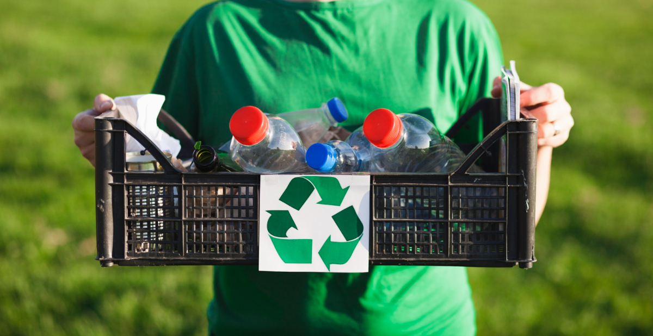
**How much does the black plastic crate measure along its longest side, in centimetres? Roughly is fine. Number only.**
48

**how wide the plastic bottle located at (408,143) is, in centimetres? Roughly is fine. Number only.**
7

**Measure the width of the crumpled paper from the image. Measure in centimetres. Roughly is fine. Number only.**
9

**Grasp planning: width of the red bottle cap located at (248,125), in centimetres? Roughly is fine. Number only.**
4

